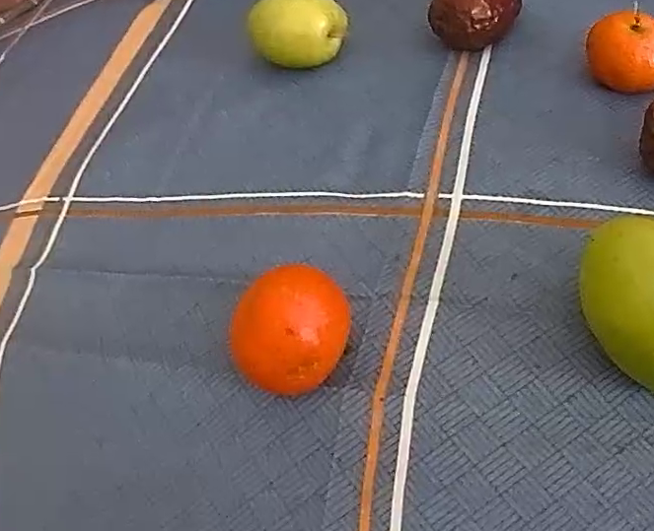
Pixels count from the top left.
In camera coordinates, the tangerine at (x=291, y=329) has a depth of 0.173 m.
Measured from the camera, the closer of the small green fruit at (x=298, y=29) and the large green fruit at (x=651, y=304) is the large green fruit.
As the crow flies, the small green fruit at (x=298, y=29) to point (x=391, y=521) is 0.213 m.
